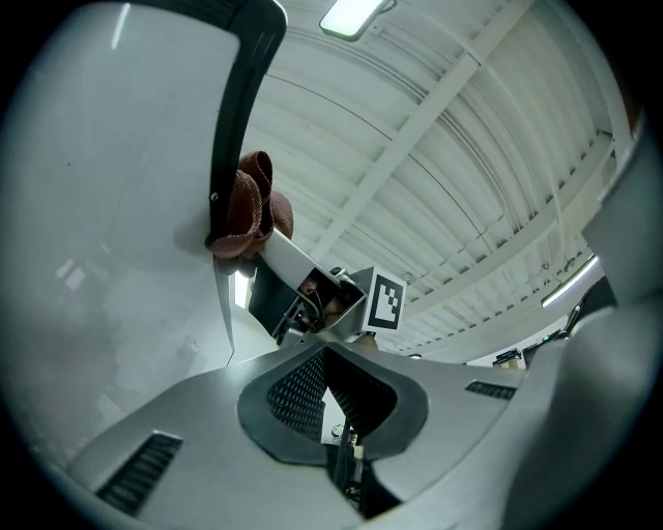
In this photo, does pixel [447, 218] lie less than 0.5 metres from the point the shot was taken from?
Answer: No
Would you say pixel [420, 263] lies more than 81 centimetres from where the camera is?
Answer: Yes
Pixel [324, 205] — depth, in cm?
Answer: 130 centimetres
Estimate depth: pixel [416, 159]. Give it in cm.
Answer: 89 centimetres
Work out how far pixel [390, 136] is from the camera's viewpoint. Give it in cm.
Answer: 83 centimetres
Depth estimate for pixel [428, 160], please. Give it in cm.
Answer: 87 centimetres
